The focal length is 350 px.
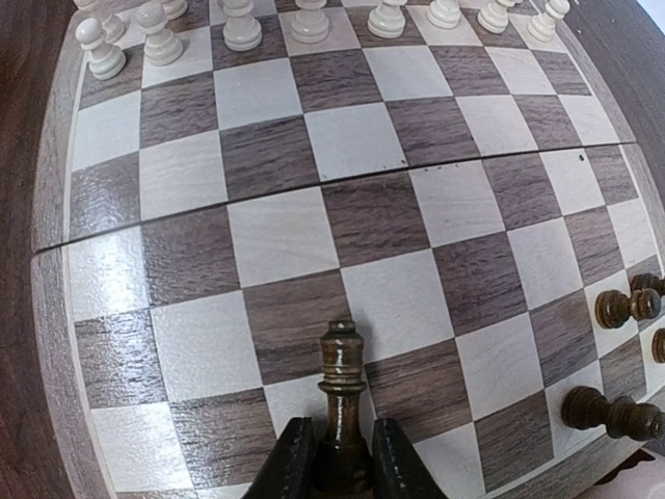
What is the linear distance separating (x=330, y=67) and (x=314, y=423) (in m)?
0.127

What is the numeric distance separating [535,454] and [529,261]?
0.236 ft

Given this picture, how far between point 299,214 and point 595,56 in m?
0.261

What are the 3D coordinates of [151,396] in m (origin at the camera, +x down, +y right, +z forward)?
(0.046, -0.058, 0.092)

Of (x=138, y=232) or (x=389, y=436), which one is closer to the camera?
(x=389, y=436)

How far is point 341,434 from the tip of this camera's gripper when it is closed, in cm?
1.0

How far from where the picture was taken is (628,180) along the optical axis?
0.429ft

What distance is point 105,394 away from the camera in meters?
0.090

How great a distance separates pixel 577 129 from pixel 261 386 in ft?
0.558

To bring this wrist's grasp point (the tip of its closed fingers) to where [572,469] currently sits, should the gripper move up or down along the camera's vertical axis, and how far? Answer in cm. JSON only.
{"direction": "down", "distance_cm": 3.2}

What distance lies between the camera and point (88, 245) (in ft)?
0.329

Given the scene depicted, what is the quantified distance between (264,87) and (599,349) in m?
0.166

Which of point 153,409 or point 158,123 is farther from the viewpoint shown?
point 158,123

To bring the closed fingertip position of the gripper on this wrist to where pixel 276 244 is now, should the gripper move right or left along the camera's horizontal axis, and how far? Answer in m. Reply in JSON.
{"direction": "left", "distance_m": 0.020}

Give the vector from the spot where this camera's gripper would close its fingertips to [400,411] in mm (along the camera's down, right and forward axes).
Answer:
(-4, 18, 7)

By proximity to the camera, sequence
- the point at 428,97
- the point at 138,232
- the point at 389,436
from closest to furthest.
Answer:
the point at 389,436, the point at 138,232, the point at 428,97

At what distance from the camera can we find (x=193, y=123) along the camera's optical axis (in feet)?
0.376

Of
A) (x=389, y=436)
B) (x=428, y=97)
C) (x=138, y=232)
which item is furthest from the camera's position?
(x=428, y=97)

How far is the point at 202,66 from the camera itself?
121 millimetres

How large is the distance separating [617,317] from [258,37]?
17.9 centimetres

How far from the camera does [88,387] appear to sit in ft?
0.293

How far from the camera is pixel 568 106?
13.6cm

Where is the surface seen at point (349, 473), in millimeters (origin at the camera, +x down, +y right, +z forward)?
(60, 3, 80)

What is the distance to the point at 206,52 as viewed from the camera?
12.4 cm

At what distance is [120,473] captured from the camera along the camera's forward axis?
0.275 ft

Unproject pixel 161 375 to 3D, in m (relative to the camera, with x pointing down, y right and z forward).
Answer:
(0.039, -0.054, 0.094)
